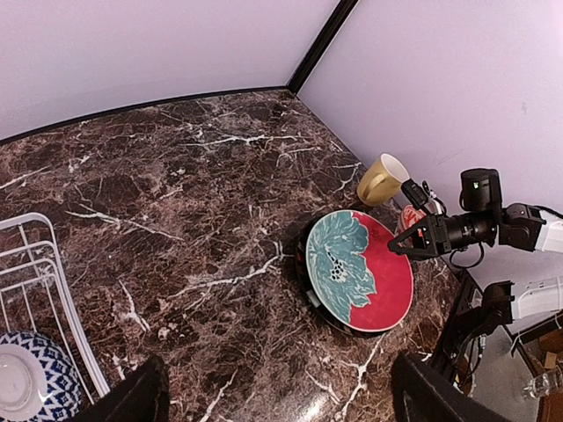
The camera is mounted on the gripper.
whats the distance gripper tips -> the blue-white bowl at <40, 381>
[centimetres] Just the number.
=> 23.1
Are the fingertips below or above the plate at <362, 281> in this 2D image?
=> below
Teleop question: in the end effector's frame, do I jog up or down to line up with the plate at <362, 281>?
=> down
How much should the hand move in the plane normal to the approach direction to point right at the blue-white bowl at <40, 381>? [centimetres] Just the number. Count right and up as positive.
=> [-19.9, -11.3]
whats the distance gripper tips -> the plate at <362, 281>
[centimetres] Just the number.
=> 41.2
